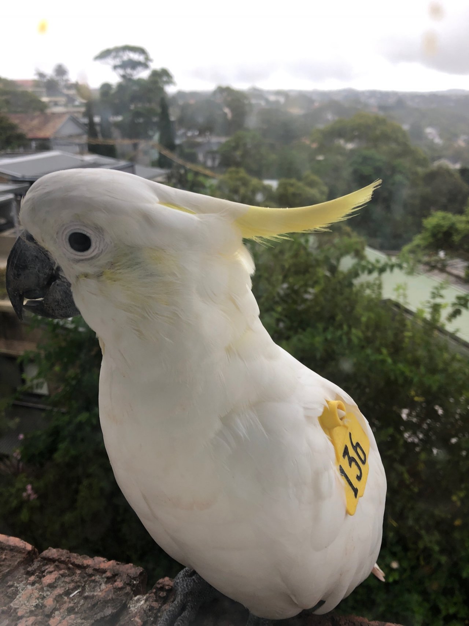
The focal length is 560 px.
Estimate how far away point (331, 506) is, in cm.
30.1
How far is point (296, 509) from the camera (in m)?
0.289
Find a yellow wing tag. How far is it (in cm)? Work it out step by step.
Location: (347, 450)
Edge pixels: (336, 400), (354, 512)
Size in the image = √((354 - 336)² + (512 - 400)²) = 113 px
Actual size ≈ 6.5 cm
Depth = focal length · actual size / size in the image = 560 · 6.5 / 113 = 32.2 cm
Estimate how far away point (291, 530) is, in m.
0.289
